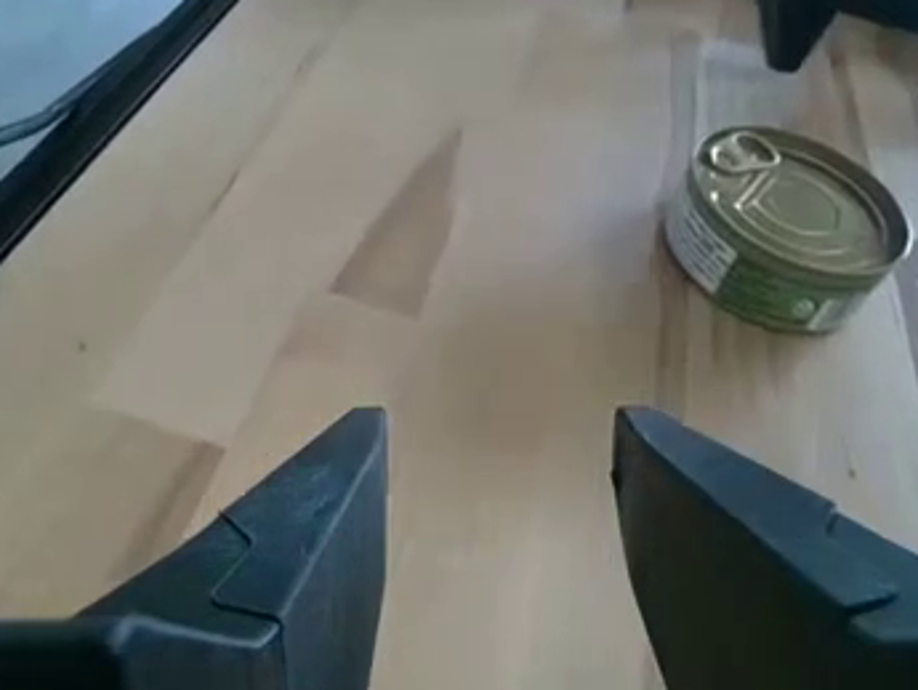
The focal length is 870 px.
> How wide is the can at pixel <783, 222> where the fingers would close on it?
About 8.1 cm.
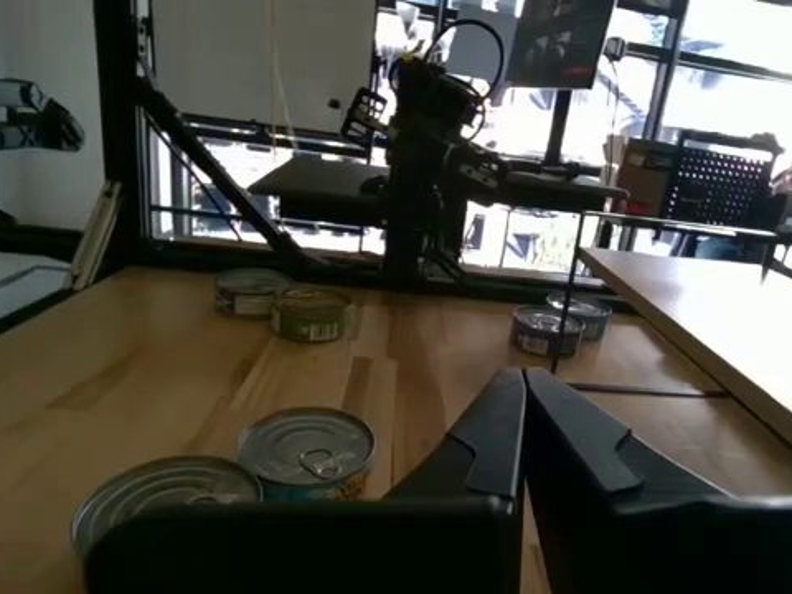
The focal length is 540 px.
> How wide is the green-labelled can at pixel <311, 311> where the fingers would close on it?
About 7.6 cm.
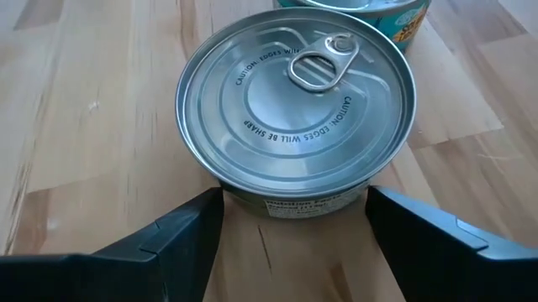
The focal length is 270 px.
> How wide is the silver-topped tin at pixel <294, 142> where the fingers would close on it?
About 7.1 cm.
